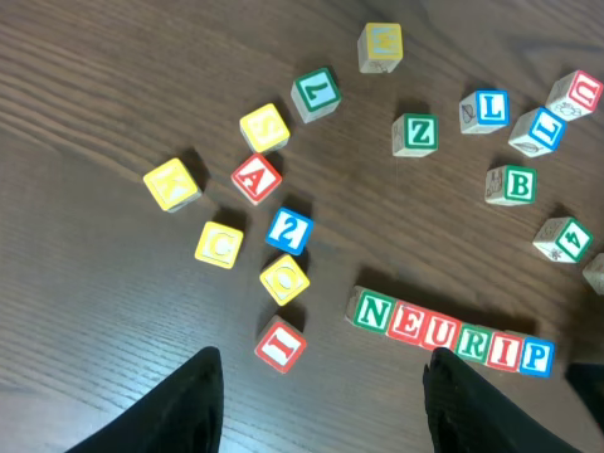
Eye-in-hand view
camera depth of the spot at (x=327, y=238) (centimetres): 35.4
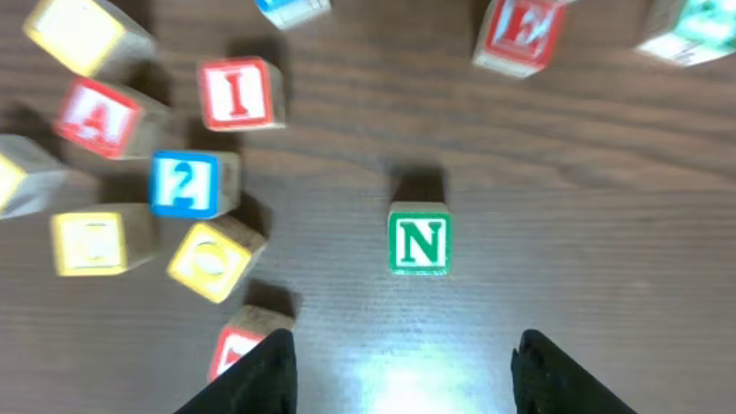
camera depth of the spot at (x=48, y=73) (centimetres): 24.3
